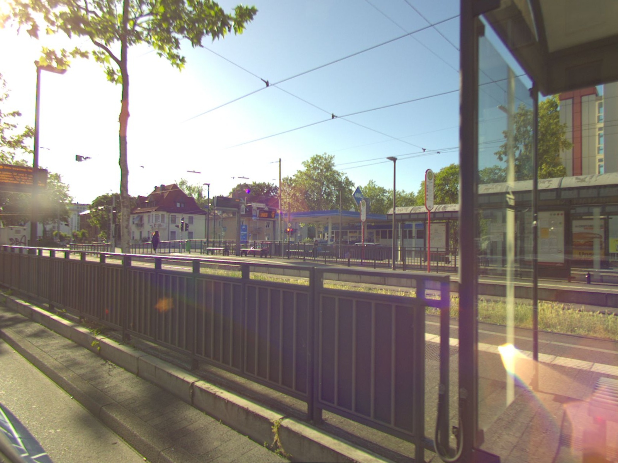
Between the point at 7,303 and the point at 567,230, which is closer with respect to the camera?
the point at 7,303

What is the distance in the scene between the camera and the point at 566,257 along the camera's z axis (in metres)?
11.9

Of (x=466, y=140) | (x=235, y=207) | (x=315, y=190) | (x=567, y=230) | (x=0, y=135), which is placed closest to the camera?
(x=466, y=140)

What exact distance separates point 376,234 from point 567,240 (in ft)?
165

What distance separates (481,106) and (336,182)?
2819 inches

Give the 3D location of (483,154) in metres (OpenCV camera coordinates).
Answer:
(0.81, -0.35, 1.78)

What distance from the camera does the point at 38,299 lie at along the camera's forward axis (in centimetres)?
735

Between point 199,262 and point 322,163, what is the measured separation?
5620 cm

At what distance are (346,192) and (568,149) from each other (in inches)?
1619

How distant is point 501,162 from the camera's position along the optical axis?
3900 centimetres

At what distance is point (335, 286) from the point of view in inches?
498

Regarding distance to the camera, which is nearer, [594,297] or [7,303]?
[7,303]

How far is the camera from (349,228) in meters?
58.2

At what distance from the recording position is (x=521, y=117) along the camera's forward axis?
238 cm

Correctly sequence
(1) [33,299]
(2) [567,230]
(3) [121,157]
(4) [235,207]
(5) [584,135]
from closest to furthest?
(3) [121,157]
(1) [33,299]
(2) [567,230]
(4) [235,207]
(5) [584,135]

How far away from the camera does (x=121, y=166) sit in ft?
17.3

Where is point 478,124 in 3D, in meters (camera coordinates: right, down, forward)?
(0.81, -0.49, 1.82)

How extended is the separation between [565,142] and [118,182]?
43973mm

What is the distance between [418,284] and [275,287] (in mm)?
4508

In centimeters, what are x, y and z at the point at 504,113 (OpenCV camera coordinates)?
(119, -70, 232)

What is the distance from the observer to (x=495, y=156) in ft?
128

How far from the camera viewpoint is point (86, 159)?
1925 centimetres

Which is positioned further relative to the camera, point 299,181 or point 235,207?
point 299,181
